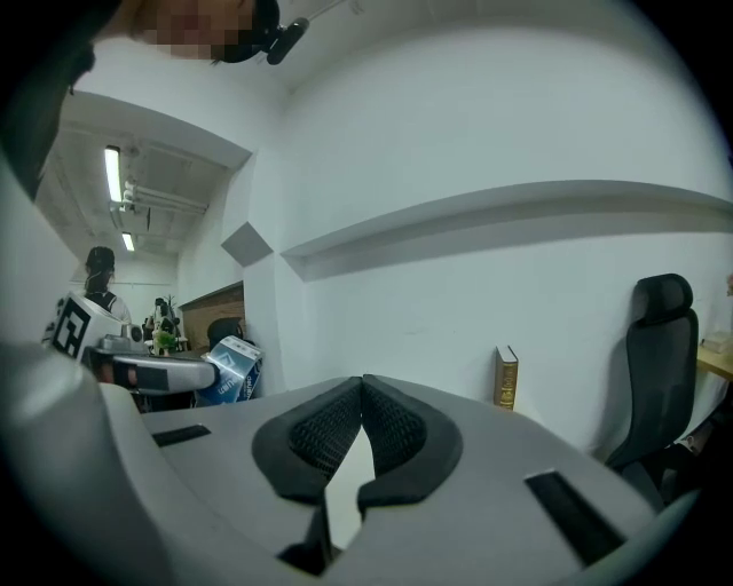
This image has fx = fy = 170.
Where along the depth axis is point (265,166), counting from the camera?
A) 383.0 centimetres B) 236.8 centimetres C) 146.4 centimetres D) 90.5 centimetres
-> D)
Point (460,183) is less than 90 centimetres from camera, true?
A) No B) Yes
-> B)
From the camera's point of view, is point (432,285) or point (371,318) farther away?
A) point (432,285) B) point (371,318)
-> B)
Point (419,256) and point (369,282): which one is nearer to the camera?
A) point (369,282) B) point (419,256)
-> B)
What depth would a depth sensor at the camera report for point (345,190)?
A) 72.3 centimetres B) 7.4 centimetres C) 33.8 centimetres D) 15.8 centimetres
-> A)
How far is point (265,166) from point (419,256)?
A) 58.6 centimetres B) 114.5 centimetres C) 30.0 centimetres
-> B)
